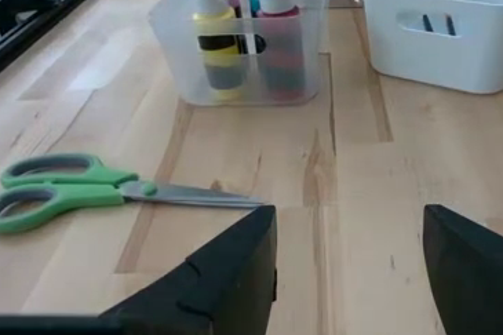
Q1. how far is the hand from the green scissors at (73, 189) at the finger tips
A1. 26.1 centimetres

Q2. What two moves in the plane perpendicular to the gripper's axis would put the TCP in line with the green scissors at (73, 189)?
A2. left: 17.4 centimetres; down: 7.9 centimetres

